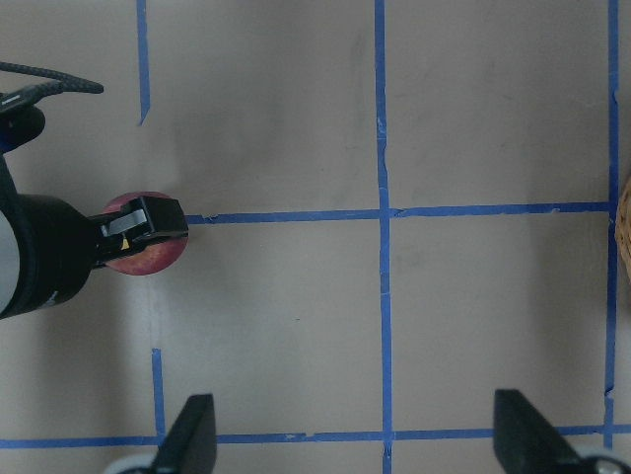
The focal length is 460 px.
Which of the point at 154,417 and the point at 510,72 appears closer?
the point at 510,72

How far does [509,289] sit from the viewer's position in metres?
0.482

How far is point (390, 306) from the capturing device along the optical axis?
48.4 centimetres

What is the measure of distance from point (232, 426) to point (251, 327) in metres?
0.111

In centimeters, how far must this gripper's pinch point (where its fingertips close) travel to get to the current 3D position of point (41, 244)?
20.1

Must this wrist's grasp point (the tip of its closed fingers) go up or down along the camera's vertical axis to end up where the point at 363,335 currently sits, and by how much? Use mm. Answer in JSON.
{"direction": "down", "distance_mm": 47}

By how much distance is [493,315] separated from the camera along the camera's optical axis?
1.587 ft

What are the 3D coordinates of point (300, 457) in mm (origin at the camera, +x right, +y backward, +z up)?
(-19, -498, -239)

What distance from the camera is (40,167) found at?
1.567ft

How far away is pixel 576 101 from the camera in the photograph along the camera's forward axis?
0.467m

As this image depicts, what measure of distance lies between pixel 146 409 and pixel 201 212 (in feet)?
0.726

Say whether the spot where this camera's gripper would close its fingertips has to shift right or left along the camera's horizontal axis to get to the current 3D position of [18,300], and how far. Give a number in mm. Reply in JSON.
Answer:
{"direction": "left", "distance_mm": 177}

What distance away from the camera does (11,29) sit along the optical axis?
468 mm

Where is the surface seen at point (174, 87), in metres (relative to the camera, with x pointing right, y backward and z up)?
(-0.147, -0.470, 0.153)

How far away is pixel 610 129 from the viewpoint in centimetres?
46.8

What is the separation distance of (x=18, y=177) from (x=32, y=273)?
11.30 inches

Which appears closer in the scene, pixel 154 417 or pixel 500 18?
pixel 500 18

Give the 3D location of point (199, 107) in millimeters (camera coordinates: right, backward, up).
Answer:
(-121, -472, 133)

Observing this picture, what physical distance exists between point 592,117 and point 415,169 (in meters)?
0.188

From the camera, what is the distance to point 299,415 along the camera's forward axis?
1.622 ft

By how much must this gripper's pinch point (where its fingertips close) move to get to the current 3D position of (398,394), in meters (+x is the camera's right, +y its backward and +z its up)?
(0.075, -0.331, -0.111)

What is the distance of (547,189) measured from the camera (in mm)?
474

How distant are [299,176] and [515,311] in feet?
0.878

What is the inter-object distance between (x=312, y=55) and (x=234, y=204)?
172 mm
